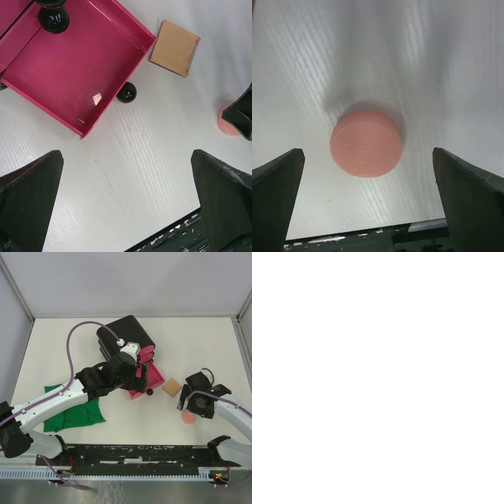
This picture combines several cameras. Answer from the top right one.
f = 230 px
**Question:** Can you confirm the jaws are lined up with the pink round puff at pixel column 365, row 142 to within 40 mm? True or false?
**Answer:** true

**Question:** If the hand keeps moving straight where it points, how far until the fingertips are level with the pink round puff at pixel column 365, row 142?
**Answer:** 1.9 cm

